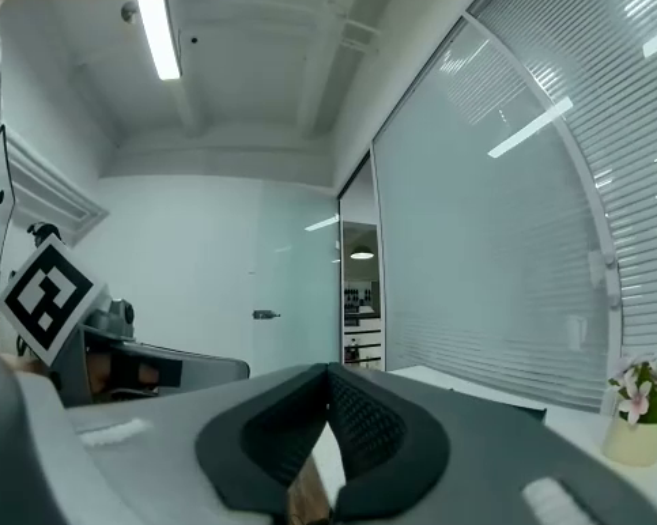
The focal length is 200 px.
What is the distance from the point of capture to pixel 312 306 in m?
2.119

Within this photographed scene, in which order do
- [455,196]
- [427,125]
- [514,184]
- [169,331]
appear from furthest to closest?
[169,331]
[427,125]
[455,196]
[514,184]

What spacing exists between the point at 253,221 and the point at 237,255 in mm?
398

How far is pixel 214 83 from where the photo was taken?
73.74 inches

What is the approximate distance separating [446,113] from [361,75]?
64.83 inches

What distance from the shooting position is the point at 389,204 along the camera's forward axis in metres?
1.349

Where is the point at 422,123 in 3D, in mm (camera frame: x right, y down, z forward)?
(542, -806, 993)

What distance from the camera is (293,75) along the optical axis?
196.5 cm

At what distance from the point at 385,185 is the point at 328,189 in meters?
1.220

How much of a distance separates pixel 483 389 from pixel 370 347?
255.8cm

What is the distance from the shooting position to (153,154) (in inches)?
84.54

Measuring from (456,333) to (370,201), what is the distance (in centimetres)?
243.1

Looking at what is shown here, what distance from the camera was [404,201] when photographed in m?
1.185

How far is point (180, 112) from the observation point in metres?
1.891

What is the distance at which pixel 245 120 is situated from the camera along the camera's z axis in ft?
8.323

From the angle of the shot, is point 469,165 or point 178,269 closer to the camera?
point 469,165

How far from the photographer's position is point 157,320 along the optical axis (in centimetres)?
167.5

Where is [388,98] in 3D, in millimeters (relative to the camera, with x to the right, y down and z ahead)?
(452, -1242, 1281)

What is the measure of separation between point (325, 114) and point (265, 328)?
113.79 inches

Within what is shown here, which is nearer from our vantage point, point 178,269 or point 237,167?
point 178,269

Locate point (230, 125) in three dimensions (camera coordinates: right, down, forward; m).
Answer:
(-1.428, -1.989, 2.507)

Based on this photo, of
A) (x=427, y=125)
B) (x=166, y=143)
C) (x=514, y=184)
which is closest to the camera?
(x=514, y=184)

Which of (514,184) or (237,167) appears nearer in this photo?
(514,184)
